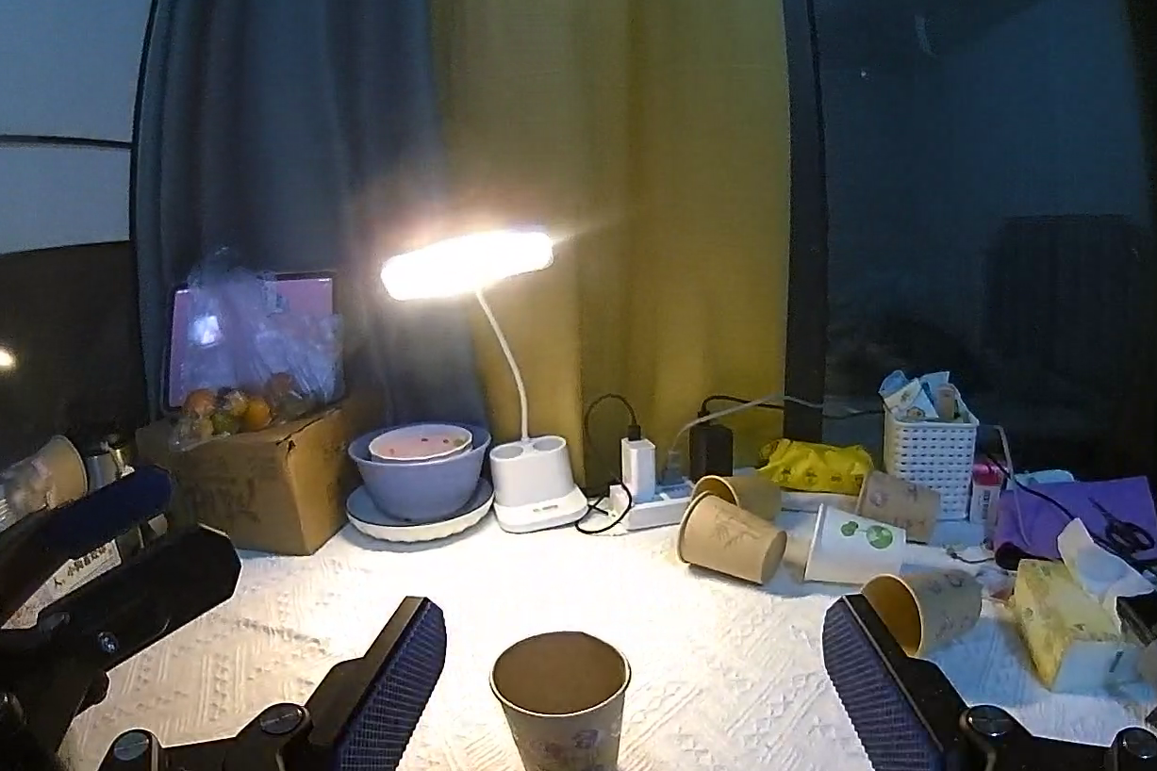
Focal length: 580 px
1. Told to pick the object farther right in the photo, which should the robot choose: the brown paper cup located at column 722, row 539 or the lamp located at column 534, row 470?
the brown paper cup
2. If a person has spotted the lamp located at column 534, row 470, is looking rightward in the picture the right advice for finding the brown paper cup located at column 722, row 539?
yes
